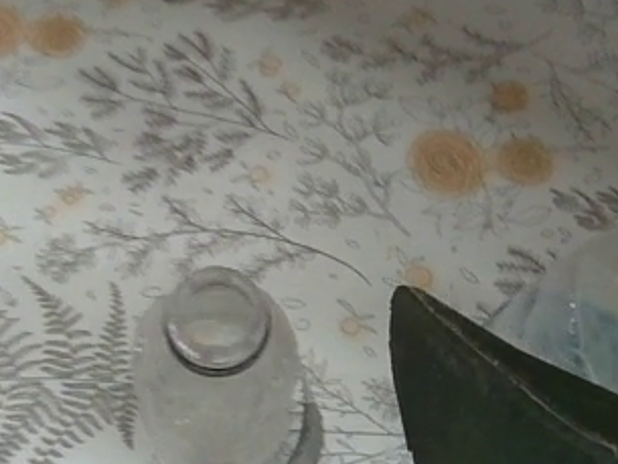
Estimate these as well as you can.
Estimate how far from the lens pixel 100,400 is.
About 353 mm
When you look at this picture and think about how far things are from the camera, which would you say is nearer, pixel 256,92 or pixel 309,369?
Pixel 309,369
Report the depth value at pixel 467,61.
About 450 mm
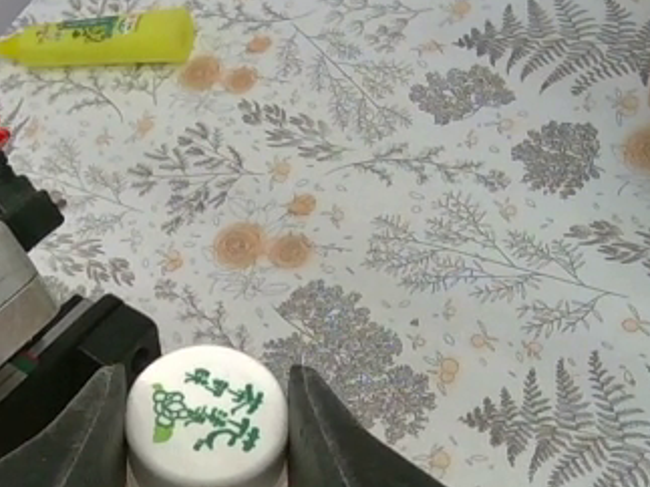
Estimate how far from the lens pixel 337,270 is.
About 557 mm
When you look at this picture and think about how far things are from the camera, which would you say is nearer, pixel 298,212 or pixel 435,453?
Pixel 435,453
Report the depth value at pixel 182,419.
About 119 mm
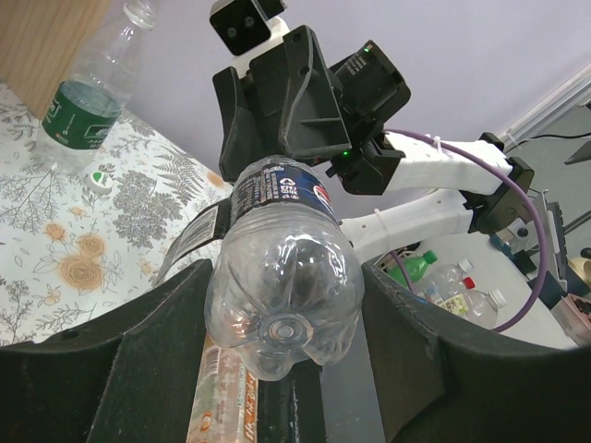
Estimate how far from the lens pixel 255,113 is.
About 303 mm
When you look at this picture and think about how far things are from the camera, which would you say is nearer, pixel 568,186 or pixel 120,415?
Pixel 120,415
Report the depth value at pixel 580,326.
About 1938 mm
